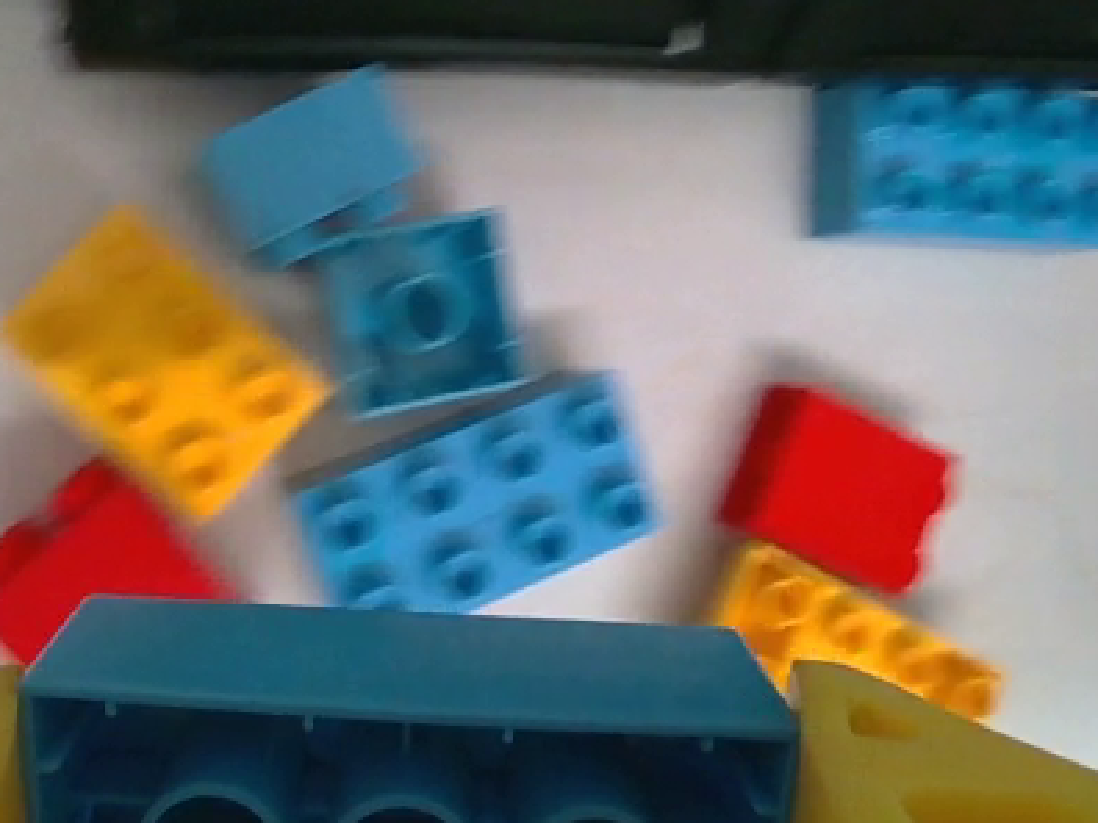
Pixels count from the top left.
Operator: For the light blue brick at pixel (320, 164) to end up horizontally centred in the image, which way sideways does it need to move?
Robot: right
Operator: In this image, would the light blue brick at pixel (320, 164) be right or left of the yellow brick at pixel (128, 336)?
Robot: right
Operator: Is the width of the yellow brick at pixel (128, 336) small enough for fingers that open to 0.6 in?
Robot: no
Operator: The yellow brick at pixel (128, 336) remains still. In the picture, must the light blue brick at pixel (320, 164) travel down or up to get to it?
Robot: down
